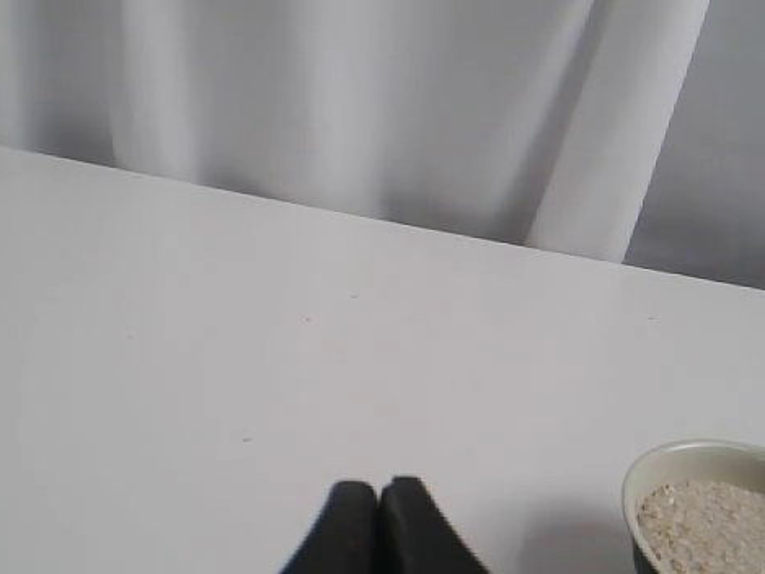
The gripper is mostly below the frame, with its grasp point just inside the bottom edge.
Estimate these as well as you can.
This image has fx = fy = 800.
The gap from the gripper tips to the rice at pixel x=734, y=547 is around 27.8 cm.
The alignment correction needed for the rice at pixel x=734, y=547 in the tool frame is 15.4 cm to the right and 12.6 cm down.
